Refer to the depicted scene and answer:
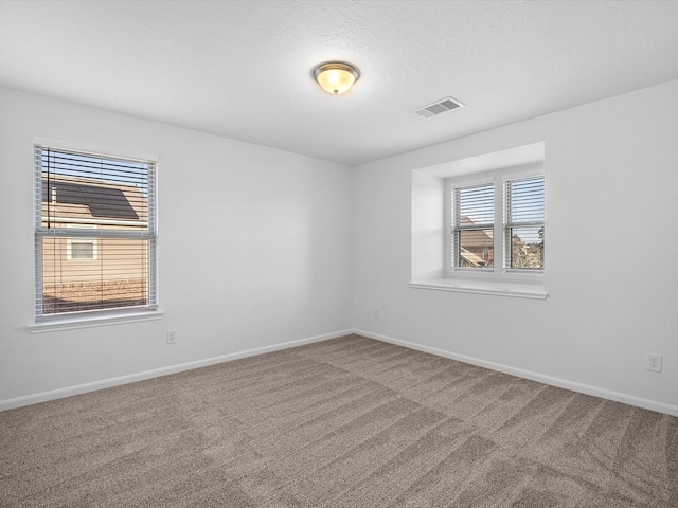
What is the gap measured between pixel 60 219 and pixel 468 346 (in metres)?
4.23

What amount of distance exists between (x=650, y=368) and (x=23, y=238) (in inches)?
204

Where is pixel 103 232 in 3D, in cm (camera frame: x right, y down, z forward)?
(-221, -20, 329)

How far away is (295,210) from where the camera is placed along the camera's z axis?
4715mm

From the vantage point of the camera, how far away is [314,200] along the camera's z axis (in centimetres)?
492

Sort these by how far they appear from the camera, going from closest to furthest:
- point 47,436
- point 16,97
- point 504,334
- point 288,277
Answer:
1. point 47,436
2. point 16,97
3. point 504,334
4. point 288,277

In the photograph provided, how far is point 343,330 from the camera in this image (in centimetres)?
530

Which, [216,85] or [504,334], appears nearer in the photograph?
[216,85]

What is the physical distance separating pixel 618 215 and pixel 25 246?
194 inches

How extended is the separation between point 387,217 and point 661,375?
3.21m

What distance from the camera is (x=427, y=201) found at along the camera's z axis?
190 inches

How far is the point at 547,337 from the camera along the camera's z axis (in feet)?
11.0

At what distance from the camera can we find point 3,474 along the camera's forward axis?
2.00 metres

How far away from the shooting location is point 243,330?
4.23 metres

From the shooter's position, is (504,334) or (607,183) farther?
(504,334)

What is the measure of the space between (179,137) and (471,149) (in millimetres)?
3171

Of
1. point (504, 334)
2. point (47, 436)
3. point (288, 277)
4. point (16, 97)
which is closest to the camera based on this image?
point (47, 436)

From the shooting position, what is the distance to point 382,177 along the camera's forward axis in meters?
4.98

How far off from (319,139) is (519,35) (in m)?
2.37

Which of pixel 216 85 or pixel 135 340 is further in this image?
pixel 135 340

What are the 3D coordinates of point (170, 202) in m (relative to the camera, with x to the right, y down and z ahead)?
(-1.75, -0.53, 3.65)

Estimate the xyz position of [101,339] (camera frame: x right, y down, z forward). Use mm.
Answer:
(-2198, 788, 3252)

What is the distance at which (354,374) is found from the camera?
11.9ft
